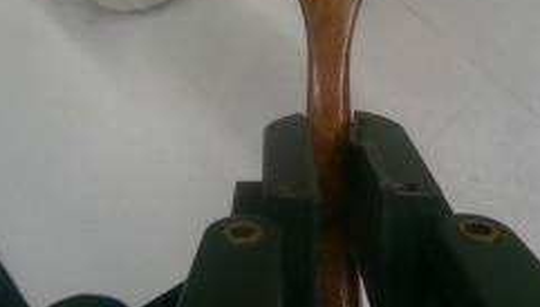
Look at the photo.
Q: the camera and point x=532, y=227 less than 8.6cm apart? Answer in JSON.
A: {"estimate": false}
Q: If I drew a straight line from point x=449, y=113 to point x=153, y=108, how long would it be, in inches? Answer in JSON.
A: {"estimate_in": 4.9}
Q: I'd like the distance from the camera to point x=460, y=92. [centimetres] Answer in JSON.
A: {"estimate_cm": 19.6}
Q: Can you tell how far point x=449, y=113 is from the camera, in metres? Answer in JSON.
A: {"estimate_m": 0.195}
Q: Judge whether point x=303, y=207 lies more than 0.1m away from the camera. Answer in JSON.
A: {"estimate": false}
